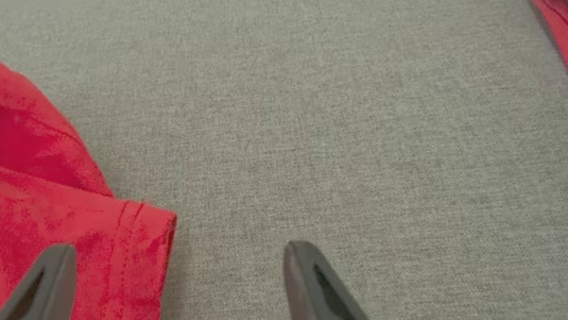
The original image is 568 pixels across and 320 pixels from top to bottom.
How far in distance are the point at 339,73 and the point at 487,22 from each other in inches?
3.05

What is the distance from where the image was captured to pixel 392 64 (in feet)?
0.85

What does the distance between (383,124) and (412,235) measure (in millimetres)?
56

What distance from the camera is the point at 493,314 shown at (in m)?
0.17

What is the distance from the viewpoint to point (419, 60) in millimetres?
259

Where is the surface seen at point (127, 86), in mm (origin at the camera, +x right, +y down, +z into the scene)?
(-79, -38, 264)

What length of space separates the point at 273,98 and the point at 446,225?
0.10 meters

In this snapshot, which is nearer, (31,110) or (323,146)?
(31,110)

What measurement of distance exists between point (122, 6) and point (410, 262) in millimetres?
248

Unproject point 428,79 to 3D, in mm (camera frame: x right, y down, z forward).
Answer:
(61, -34, 248)

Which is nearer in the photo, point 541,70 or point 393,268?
point 393,268

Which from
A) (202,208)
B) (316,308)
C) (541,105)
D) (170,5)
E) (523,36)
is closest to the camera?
(316,308)

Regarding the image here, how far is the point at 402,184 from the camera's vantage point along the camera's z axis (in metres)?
0.21

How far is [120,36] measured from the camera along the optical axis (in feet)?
0.99

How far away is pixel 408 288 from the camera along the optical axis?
17.8 centimetres

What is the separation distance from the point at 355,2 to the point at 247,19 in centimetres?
5.7

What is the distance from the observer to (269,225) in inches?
7.77

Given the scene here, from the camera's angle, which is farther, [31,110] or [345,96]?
[345,96]

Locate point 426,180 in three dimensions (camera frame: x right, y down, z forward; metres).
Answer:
(0.052, 0.008, 0.208)

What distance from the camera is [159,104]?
9.89 inches

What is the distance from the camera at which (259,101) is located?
24.7 centimetres

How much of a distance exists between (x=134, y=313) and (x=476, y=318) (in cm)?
10.8

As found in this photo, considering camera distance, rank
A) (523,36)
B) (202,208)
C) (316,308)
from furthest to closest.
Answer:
(523,36)
(202,208)
(316,308)
